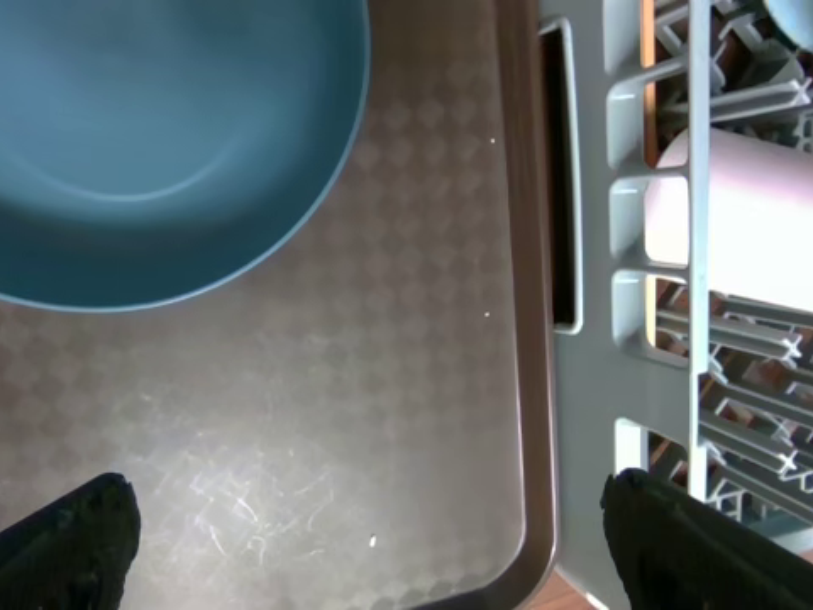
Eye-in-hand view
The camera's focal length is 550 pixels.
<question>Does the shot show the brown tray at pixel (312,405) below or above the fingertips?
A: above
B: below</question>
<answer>A: above</answer>
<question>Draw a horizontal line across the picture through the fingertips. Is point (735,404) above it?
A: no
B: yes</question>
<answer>B: yes</answer>
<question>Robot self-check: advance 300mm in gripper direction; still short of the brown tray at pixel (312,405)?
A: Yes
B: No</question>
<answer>B: No</answer>
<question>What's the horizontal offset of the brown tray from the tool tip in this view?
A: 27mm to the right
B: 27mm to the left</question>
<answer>B: 27mm to the left</answer>
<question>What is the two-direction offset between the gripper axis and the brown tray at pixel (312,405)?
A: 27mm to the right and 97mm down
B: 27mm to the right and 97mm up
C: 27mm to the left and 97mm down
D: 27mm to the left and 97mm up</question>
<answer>C: 27mm to the left and 97mm down</answer>
